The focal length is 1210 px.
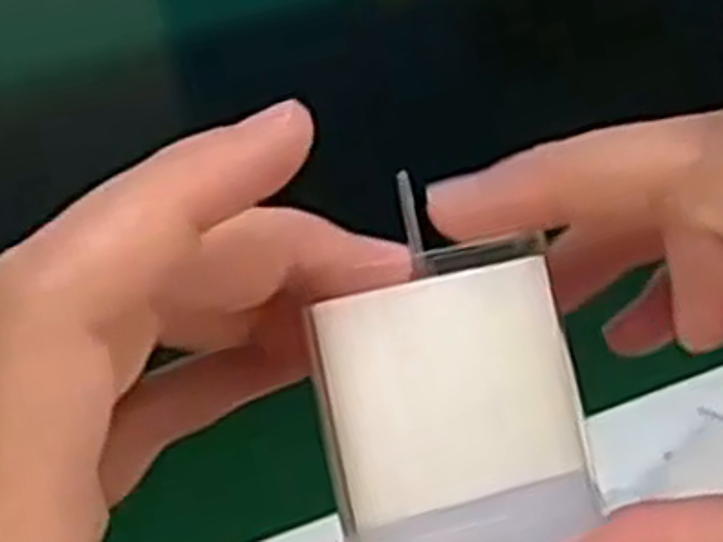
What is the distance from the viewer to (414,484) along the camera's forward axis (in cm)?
19.2

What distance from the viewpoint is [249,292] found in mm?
189

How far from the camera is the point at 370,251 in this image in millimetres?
198

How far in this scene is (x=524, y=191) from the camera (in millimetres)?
199

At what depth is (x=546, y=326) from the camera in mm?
201

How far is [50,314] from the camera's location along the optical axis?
0.153 meters

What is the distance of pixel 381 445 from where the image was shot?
0.193 meters

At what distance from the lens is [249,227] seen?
0.190 m

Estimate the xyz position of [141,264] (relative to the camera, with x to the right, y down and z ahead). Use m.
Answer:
(-0.028, -0.001, 0.158)

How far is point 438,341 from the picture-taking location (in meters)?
0.195
